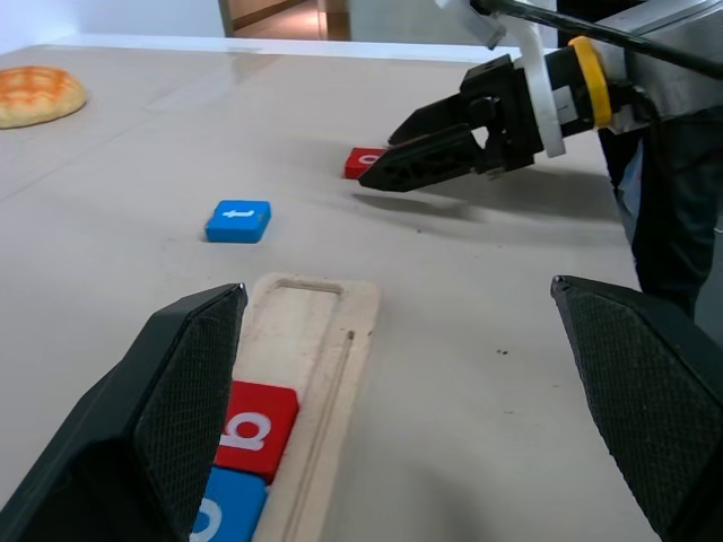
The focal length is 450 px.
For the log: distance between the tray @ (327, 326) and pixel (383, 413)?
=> 0.048 m
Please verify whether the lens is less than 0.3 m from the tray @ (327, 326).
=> yes
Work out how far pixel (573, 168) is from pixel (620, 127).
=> 0.059 m
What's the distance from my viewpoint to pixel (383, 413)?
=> 0.159 m
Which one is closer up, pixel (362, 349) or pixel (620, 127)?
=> pixel (362, 349)
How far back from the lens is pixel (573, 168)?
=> 0.301 m
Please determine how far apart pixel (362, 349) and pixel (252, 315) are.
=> 0.052 m
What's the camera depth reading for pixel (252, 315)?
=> 0.195 m
